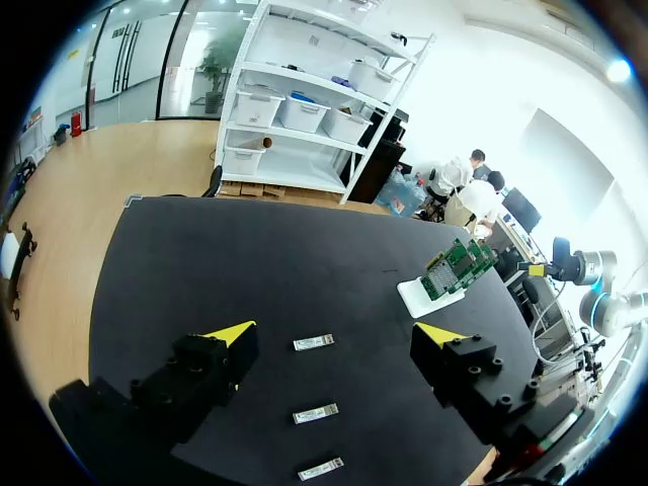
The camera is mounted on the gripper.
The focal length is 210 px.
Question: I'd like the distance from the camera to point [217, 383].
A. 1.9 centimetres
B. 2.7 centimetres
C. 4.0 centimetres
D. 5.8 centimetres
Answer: D.

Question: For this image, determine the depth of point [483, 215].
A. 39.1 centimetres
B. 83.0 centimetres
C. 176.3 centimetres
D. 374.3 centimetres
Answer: C.

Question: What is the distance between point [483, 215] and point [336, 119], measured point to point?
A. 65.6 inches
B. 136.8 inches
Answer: A.

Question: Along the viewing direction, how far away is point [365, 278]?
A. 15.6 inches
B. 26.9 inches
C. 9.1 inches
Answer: A.

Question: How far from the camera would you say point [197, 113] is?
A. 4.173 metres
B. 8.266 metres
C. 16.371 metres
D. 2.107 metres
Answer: D.

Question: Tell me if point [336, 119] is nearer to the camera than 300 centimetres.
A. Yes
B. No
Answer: A.

